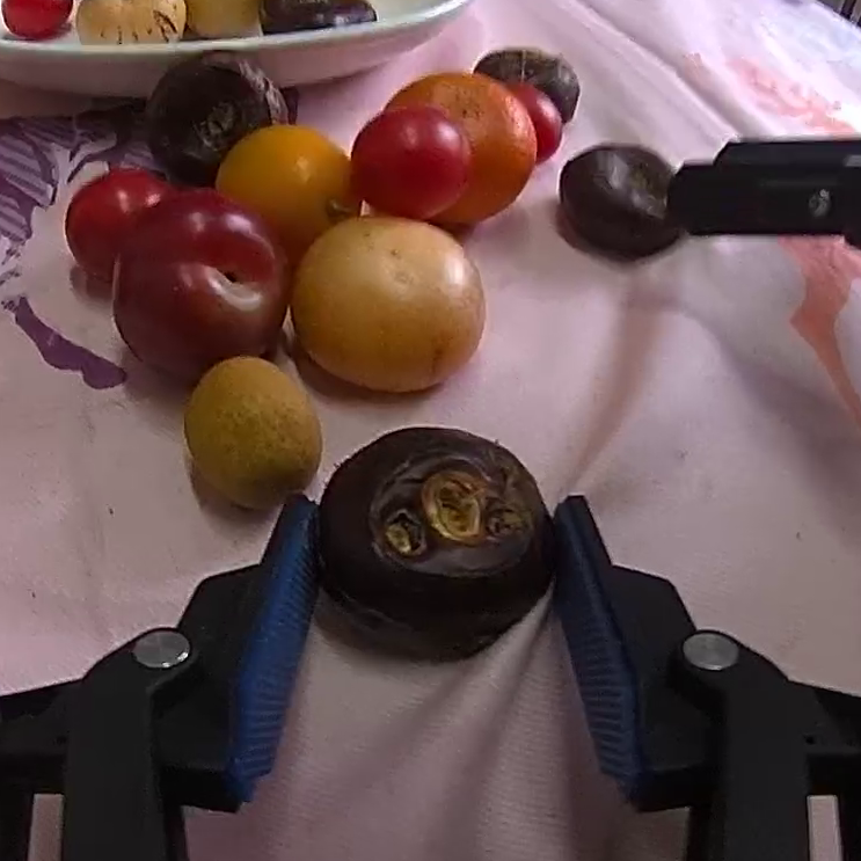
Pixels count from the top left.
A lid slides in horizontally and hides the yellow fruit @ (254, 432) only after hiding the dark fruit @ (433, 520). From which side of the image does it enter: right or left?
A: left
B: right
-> B
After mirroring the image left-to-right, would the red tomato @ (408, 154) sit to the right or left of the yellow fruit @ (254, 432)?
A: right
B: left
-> B
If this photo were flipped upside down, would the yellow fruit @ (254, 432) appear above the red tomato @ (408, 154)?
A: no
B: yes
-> B
